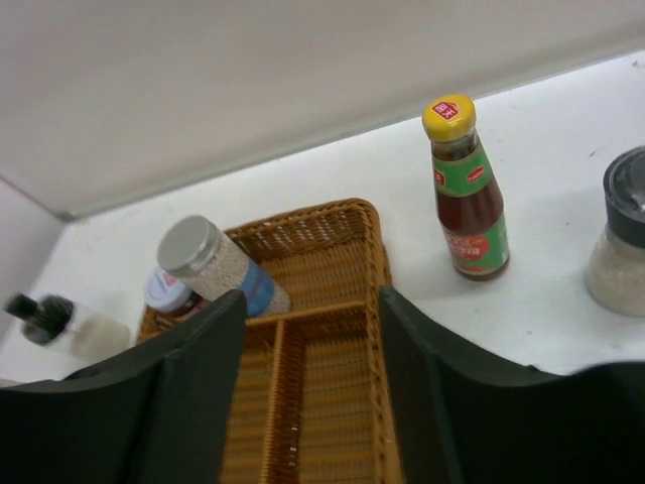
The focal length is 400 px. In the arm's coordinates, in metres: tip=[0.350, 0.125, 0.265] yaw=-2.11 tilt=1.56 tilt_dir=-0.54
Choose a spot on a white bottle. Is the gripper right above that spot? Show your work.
White bottle: pixel (63, 327)
Spot straight below the gripper: (445, 441)
Error right in the picture ≈ -0.401 m
Error up in the picture ≈ 0.146 m
Picture right, in the arm's axes = (cos(yaw), sin(yaw)) = (cos(-2.11), sin(-2.11)) = (-0.513, -0.858)
Picture up, in the arm's axes = (-sin(yaw), cos(yaw)) = (0.858, -0.513)
Move = error right · picture right + error up · picture up = -0.401 · (-0.513, -0.858) + 0.146 · (0.858, -0.513) = (0.331, 0.269) m
New position = tip + move = (0.350, 0.125) + (0.331, 0.269) = (0.681, 0.394) m
Length of the move = √(0.331² + 0.269²) = 0.427 m
Lined up (within 0.02 m)? 0.427 ≥ 0.02, so no
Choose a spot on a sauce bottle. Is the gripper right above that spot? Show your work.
Sauce bottle: pixel (469, 196)
Spot straight below the gripper: (445, 441)
Error right in the picture ≈ 0.070 m
Error up in the picture ≈ 0.128 m
Picture right, in the arm's axes = (cos(yaw), sin(yaw)) = (cos(-2.11), sin(-2.11)) = (-0.513, -0.858)
Picture up, in the arm's axes = (-sin(yaw), cos(yaw)) = (0.858, -0.513)
Move = error right · picture right + error up · picture up = 0.070 · (-0.513, -0.858) + 0.128 · (0.858, -0.513) = (0.074, -0.126) m
New position = tip + move = (0.350, 0.125) + (0.074, -0.126) = (0.424, -0.001) m
Length of the move = √(0.074² + (-0.126)²) = 0.146 m
Lined up (within 0.02 m)? 0.146 ≥ 0.02, so no
